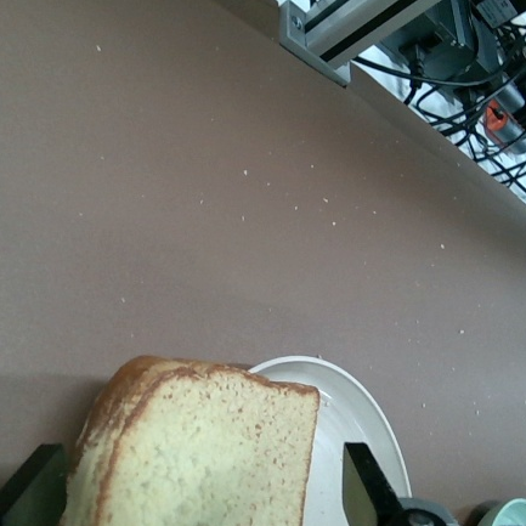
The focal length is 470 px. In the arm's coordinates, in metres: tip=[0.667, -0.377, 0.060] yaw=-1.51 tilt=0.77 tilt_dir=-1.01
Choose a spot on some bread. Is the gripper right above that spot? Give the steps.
Bread: pixel (207, 465)
Spot straight below the gripper: (191, 451)
Offset right in the picture ≈ 0.008 m
Offset up in the picture ≈ -0.005 m
Picture right, in the arm's axes = (cos(yaw), sin(yaw)) = (cos(-1.51), sin(-1.51)) = (0.061, -0.998)
Picture up, in the arm's axes = (-sin(yaw), cos(yaw)) = (0.998, 0.061)
Move = offset right · picture right + offset up · picture up = 0.008 · (0.061, -0.998) + (-0.005) · (0.998, 0.061) = (-0.005, -0.008) m
Goal = tip + move = (0.667, -0.377) + (-0.005, -0.008) = (0.662, -0.385) m
Distance to move = √((-0.005)² + (-0.008)²) = 0.009 m
Lined up (within 0.02 m)? 0.009 < 0.02, so yes
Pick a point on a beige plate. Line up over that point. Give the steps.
Beige plate: pixel (367, 422)
Spot straight below the gripper: (191, 451)
Offset right in the picture ≈ 0.174 m
Offset up in the picture ≈ 0.000 m
Picture right, in the arm's axes = (cos(yaw), sin(yaw)) = (cos(-1.51), sin(-1.51)) = (0.061, -0.998)
Picture up, in the arm's axes = (-sin(yaw), cos(yaw)) = (0.998, 0.061)
Move = offset right · picture right + offset up · picture up = 0.174 · (0.061, -0.998) + 0.000 · (0.998, 0.061) = (0.011, -0.174) m
Goal = tip + move = (0.667, -0.377) + (0.011, -0.174) = (0.678, -0.551) m
Distance to move = √(0.011² + (-0.174)²) = 0.174 m
Lined up to begin with (within 0.02 m)? 0.174 ≥ 0.02, so no
